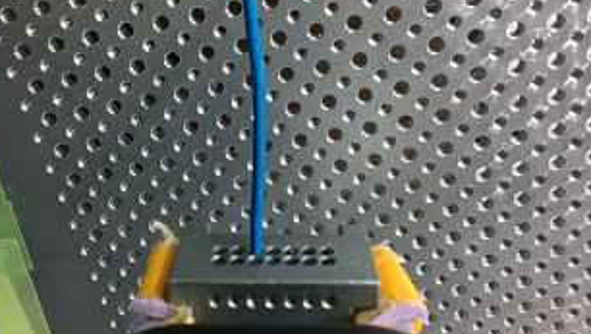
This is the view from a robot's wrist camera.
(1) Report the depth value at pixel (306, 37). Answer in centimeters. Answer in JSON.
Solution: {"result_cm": 31.1}
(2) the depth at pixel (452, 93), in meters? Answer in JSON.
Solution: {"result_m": 0.323}
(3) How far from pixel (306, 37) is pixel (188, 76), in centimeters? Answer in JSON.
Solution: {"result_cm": 6.8}
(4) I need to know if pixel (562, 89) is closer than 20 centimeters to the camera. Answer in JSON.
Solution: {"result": false}
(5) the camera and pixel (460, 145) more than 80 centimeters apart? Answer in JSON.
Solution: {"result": false}
